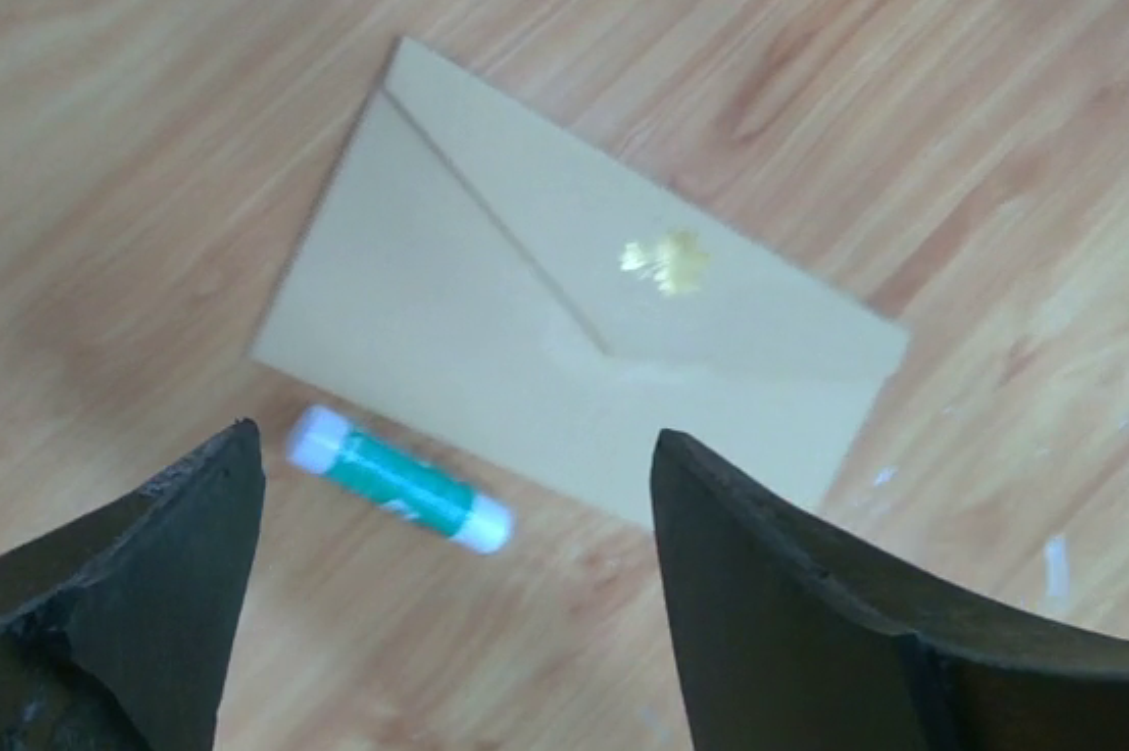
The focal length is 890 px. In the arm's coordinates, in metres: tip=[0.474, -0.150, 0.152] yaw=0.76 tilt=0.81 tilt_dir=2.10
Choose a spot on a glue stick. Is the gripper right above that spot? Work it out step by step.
Glue stick: at (337, 452)
Where the gripper would land: (352, 349)
Offset right in the picture ~ -0.006 m
Offset up in the picture ~ -0.030 m
Picture right, in the arm's axes = (cos(yaw), sin(yaw)) = (cos(0.76), sin(0.76)) = (0.725, 0.689)
Picture up, in the arm's axes = (-sin(yaw), cos(yaw)) = (-0.689, 0.725)
Move = offset right * picture right + offset up * picture up = -0.006 * (0.725, 0.689) + (-0.030) * (-0.689, 0.725) = (0.016, -0.026) m
Goal = tip + move = (0.474, -0.150) + (0.016, -0.026) = (0.490, -0.176) m
Distance to move = sqrt(0.016**2 + (-0.026)**2) = 0.031 m
Lined up (within 0.02 m)? 0.031 >= 0.02, so no
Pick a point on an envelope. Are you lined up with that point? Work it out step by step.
Envelope: at (523, 303)
Where the gripper would land: (352, 349)
Offset right in the picture ~ 0.057 m
Offset up in the picture ~ 0.015 m
Picture right, in the arm's axes = (cos(yaw), sin(yaw)) = (cos(0.76), sin(0.76)) = (0.725, 0.689)
Picture up, in the arm's axes = (-sin(yaw), cos(yaw)) = (-0.689, 0.725)
Move = offset right * picture right + offset up * picture up = 0.057 * (0.725, 0.689) + 0.015 * (-0.689, 0.725) = (0.031, 0.050) m
Goal = tip + move = (0.474, -0.150) + (0.031, 0.050) = (0.505, -0.100) m
Distance to move = sqrt(0.031**2 + 0.050**2) = 0.059 m
Lined up (within 0.02 m)? 0.059 >= 0.02, so no
